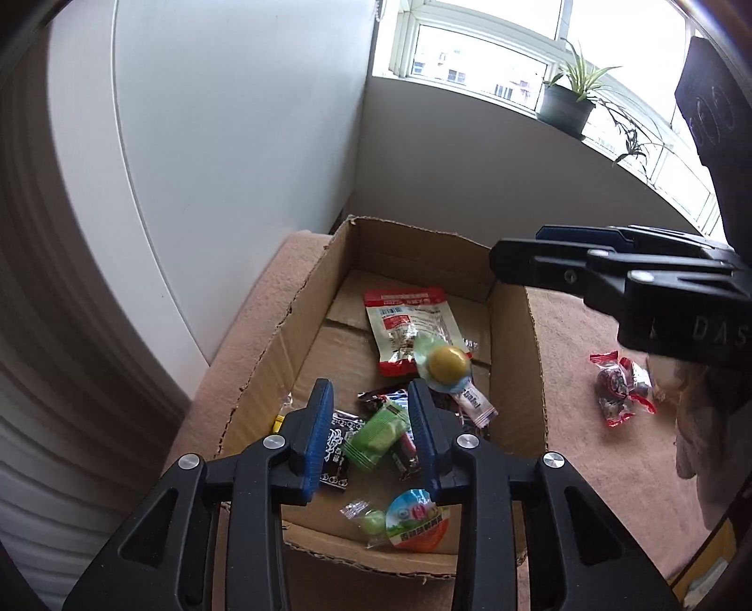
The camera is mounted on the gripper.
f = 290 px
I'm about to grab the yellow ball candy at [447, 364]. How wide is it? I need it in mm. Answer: 25
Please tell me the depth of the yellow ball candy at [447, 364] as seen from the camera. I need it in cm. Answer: 17.9
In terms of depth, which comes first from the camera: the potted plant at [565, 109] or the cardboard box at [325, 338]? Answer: cardboard box
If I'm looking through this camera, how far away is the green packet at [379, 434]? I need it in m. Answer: 0.152
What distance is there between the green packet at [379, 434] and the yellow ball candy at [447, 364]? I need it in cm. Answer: 6.2
